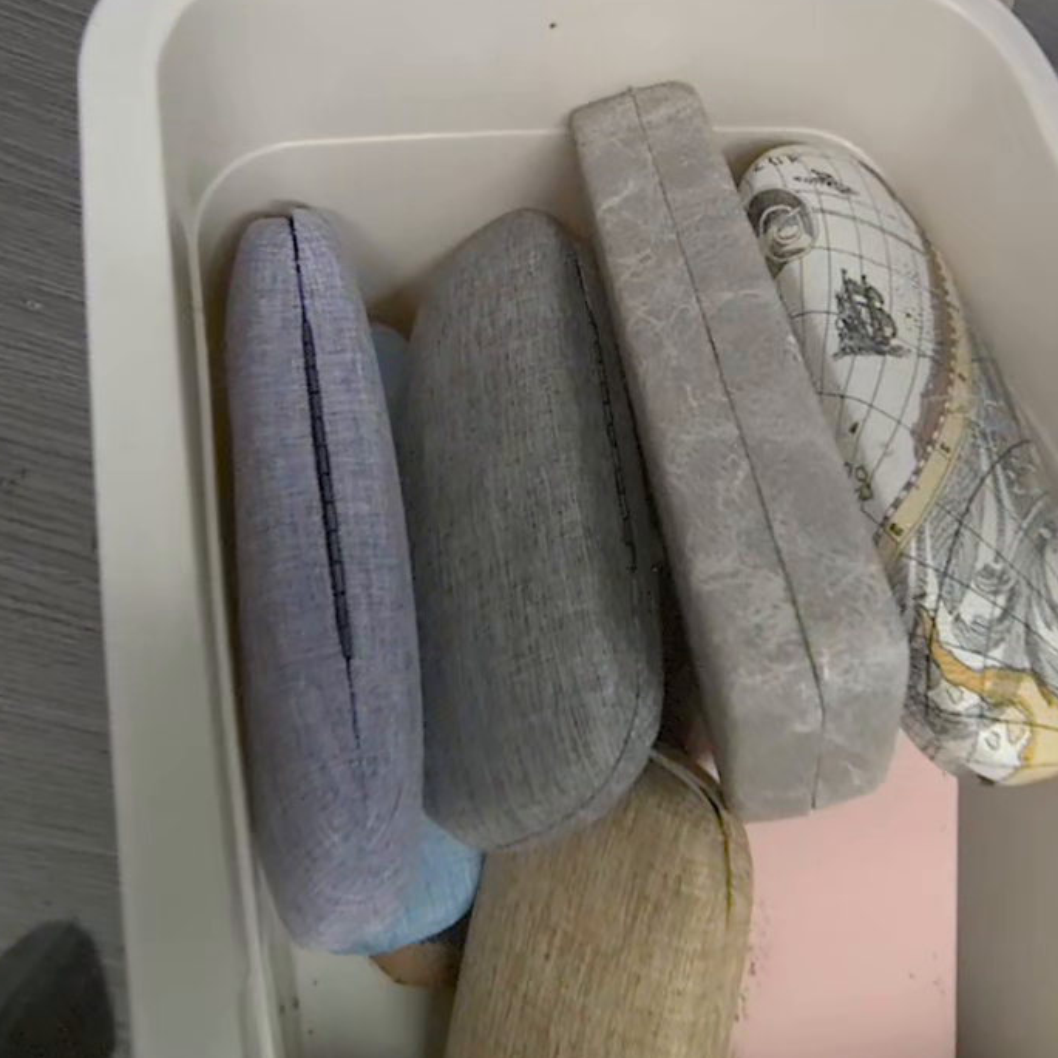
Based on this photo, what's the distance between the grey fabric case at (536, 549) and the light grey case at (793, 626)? Roughly 6.4 centimetres
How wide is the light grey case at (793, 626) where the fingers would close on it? Roughly 3.4 centimetres
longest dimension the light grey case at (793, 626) Roughly 15.9 centimetres
